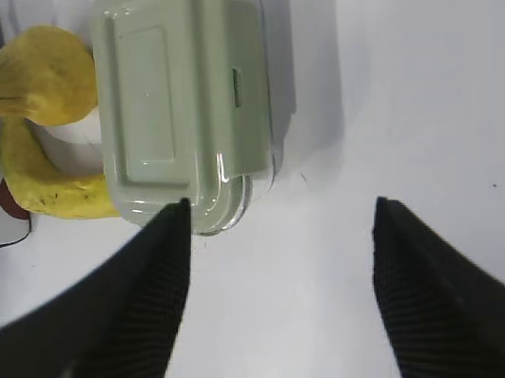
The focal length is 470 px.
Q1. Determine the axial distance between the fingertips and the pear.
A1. 210 mm

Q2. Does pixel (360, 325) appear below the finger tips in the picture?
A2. yes

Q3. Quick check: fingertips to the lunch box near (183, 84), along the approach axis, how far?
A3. 119 mm

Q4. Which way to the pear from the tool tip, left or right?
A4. left

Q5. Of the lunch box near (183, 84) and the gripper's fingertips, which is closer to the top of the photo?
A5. the lunch box near (183, 84)

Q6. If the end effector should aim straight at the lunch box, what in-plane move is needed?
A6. left: 45 mm; up: 1 mm

